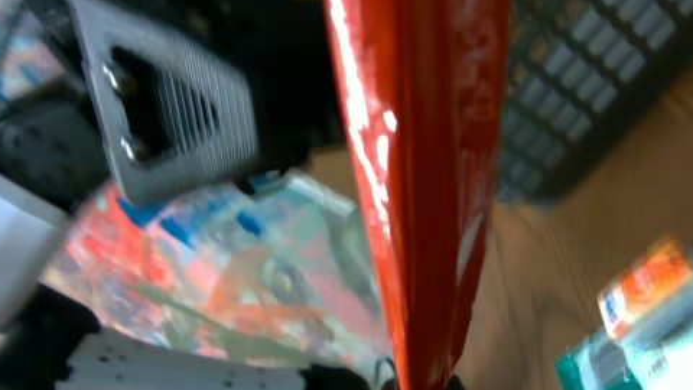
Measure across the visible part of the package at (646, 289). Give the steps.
Actual size ≈ 5.1 cm
Edge pixels: (629, 268), (675, 324)
Apparent size = √((675 - 629)² + (324 - 268)²) = 72 px
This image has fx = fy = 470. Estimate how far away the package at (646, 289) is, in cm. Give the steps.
Depth = focal length × actual size / apparent size = 470 × 5.1 / 72 = 33.3 cm
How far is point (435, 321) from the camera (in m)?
0.074
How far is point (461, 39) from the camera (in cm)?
6.6
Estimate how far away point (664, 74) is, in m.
0.456
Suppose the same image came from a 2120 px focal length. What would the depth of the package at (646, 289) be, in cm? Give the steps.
Depth = focal length × actual size / apparent size = 2120 × 5.1 / 72 = 150.2 cm
